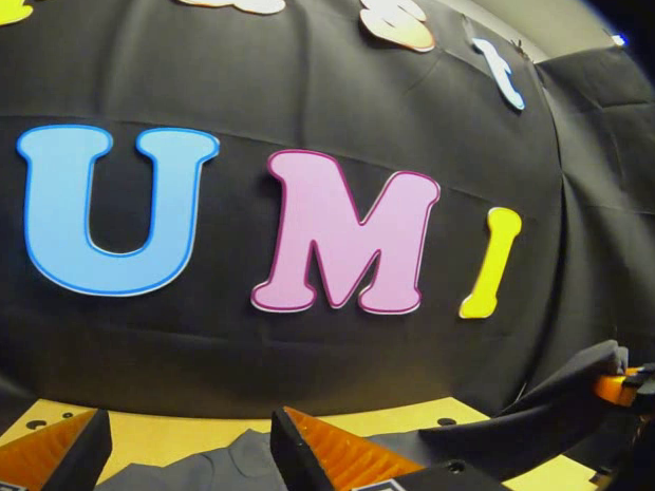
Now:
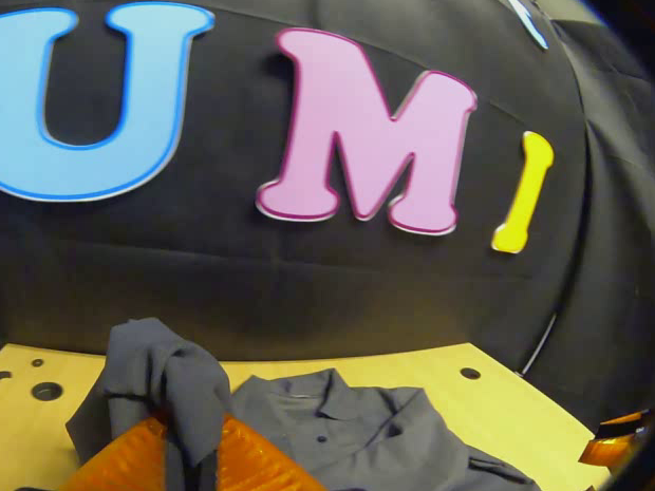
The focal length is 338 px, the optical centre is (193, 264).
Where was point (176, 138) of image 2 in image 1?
[190, 252]
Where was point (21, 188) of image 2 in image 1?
[70, 283]
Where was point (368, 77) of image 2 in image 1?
[341, 189]
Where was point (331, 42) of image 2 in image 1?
[312, 161]
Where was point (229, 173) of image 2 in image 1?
[229, 275]
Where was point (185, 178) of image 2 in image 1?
[194, 279]
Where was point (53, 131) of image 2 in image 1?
[96, 240]
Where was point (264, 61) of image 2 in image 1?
[258, 181]
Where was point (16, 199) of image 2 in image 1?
[66, 290]
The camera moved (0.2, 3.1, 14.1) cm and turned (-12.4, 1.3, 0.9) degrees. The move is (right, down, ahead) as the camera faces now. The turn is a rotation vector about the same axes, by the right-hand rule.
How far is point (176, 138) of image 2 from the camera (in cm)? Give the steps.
Same point in image 1: (190, 252)
Lens distortion: too large to triangulate
Depth by eye ≈ 39.5 cm
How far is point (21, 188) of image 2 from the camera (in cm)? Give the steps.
Same point in image 1: (70, 283)
Lens distortion: too large to triangulate
Depth by eye ≈ 40.1 cm
